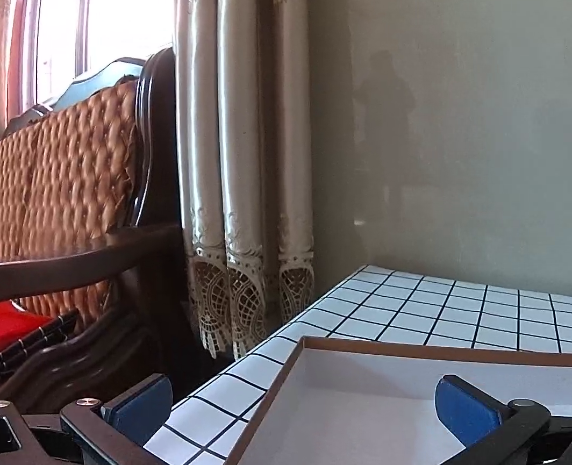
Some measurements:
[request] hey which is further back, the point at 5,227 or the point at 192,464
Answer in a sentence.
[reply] Of the point at 5,227 and the point at 192,464, the one with the larger depth is the point at 5,227.
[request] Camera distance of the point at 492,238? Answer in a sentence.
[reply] Seen from the camera, the point at 492,238 lies at a depth of 53.5 centimeters.
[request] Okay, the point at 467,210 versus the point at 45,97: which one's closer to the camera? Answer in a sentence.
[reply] When the point at 467,210 and the point at 45,97 are compared by distance to the camera, the closer is the point at 467,210.
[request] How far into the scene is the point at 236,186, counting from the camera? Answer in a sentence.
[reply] Looking through the camera, the point at 236,186 is about 57.1 centimeters away.
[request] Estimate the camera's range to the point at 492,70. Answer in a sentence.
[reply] The z-distance from the camera to the point at 492,70 is 49.4 centimeters.
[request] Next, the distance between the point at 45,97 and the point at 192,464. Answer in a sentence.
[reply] The distance from the point at 45,97 to the point at 192,464 is 180.0 centimeters.
